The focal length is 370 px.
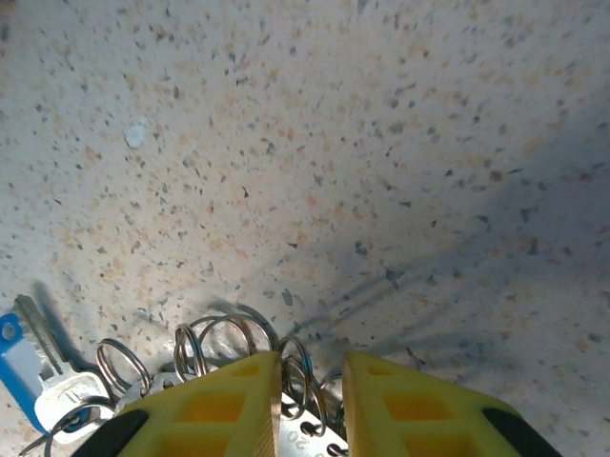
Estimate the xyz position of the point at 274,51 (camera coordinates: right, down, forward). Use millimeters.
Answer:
(-10, -53, 109)

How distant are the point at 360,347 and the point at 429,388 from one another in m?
0.038

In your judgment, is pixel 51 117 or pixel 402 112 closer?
pixel 402 112

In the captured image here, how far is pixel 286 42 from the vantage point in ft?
0.355

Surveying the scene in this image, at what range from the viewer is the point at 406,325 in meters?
0.105

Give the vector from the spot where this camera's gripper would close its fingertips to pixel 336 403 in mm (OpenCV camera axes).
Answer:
(8, 17, 18)

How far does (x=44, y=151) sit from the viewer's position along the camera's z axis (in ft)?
0.425

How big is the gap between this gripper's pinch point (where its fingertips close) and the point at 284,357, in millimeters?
23

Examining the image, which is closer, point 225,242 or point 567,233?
point 567,233

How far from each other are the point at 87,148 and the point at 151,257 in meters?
0.044

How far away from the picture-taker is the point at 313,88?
107 mm

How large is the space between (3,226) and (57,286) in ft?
0.103

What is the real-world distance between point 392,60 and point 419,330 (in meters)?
0.076

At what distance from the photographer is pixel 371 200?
10.5 cm

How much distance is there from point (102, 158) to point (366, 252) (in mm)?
93

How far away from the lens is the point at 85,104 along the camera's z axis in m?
0.125

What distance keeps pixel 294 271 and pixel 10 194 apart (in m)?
0.109

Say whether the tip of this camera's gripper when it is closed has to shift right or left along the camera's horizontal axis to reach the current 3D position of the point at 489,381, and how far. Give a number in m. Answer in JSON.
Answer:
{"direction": "right", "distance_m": 0.049}

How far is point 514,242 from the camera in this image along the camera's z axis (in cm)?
9.8

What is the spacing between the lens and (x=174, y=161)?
0.119 m

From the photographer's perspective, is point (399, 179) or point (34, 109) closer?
point (399, 179)

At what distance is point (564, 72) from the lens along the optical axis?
0.093 m

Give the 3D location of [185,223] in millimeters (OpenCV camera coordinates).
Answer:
(-39, -3, 119)

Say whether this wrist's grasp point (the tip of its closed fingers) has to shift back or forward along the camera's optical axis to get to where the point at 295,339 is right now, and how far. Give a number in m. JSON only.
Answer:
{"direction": "forward", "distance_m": 0.019}

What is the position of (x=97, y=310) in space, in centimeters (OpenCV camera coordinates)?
(-7.2, 2.7, 12.8)
